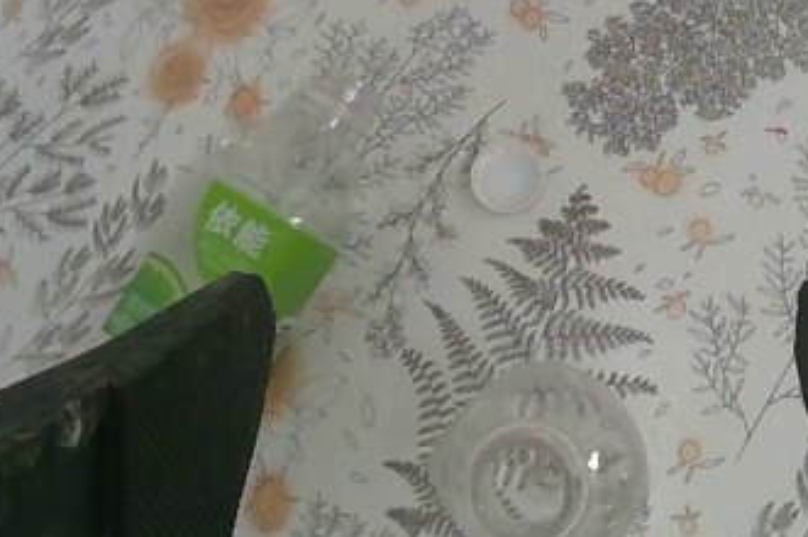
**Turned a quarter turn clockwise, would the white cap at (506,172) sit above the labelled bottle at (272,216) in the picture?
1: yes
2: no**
2

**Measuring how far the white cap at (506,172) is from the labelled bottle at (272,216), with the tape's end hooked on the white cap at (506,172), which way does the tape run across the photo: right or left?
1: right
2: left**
2

